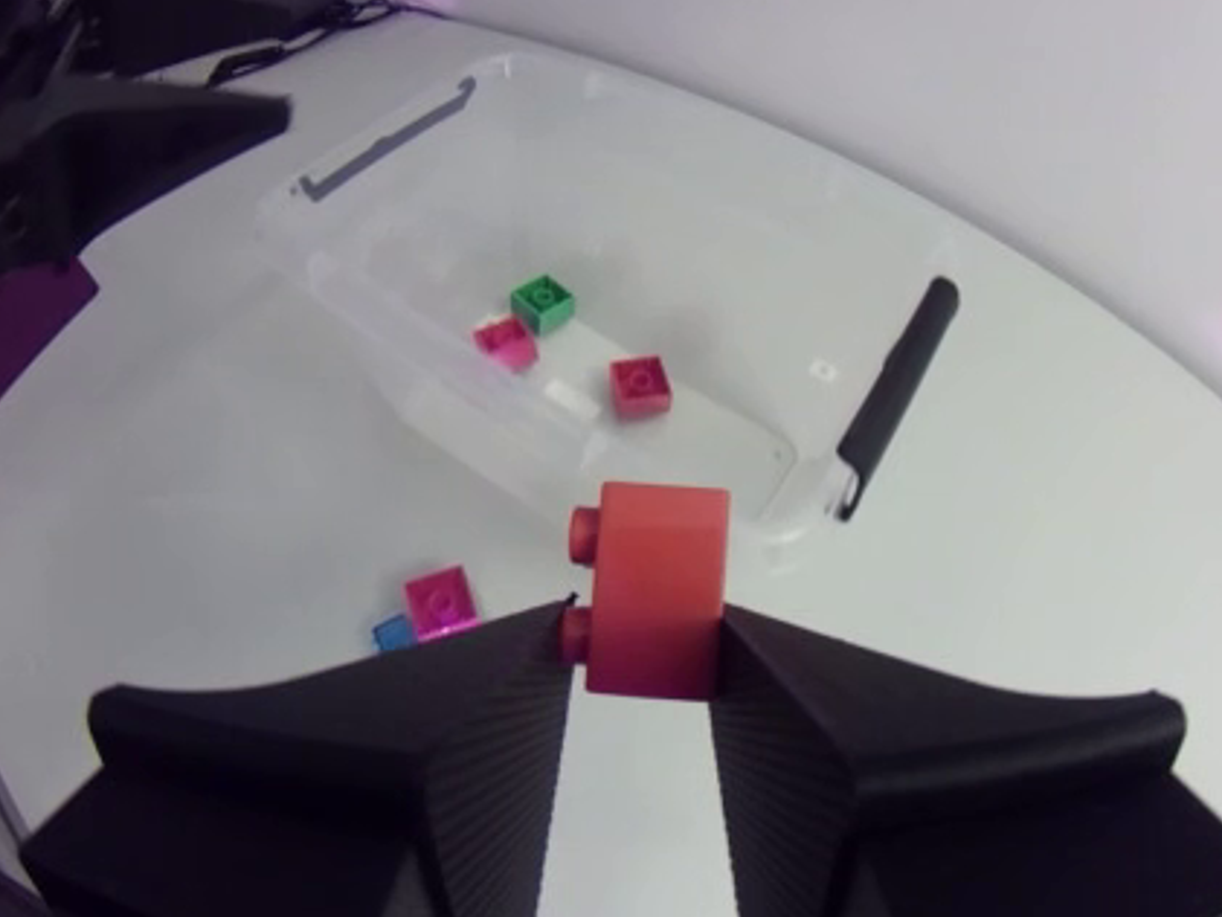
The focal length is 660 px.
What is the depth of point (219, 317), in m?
0.445
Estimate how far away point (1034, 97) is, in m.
0.435
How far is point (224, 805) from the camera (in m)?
0.039
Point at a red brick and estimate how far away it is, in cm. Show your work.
Pixel: (666, 576)
Endpoints: (634, 697), (651, 486)
Apparent size = sqrt((651 - 634)**2 + (697 - 486)**2) = 212 px
Physical size ~ 3.4 cm
Distance from the camera = focal length * physical size / apparent size = 660 * 3.4 / 212 = 10.6 cm
